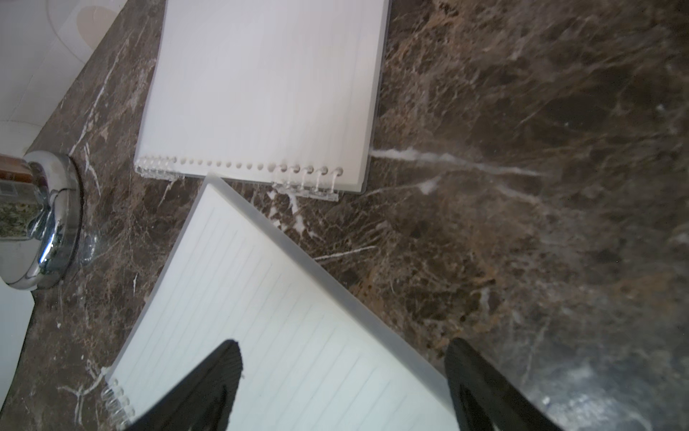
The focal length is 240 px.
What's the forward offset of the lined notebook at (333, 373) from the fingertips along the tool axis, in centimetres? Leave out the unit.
1.9
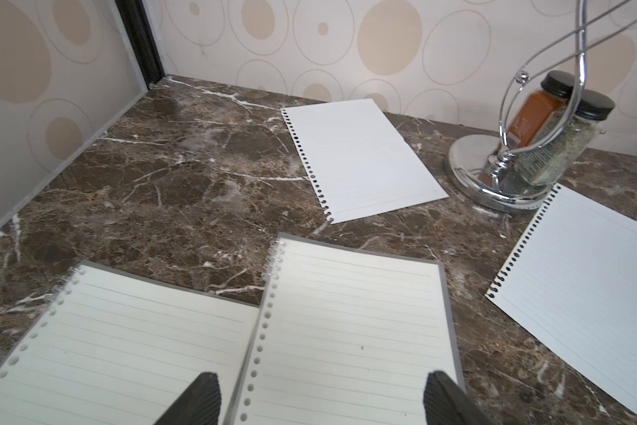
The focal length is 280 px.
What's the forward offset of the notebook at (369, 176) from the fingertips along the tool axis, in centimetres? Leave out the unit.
32.6
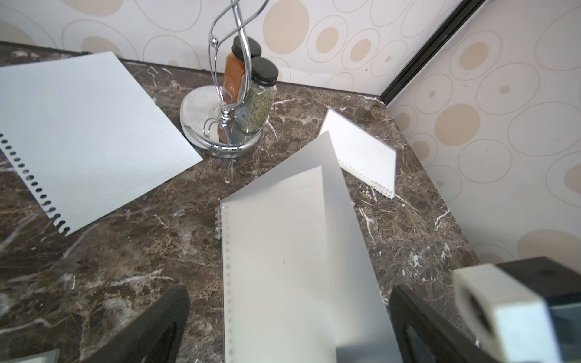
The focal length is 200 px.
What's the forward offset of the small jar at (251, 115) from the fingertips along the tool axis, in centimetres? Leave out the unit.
27.1
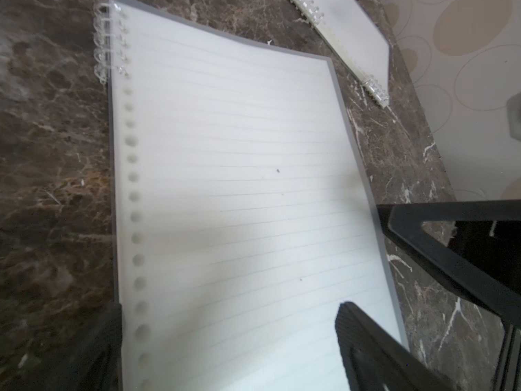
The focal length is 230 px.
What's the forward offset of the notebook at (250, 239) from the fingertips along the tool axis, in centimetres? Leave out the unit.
5.4
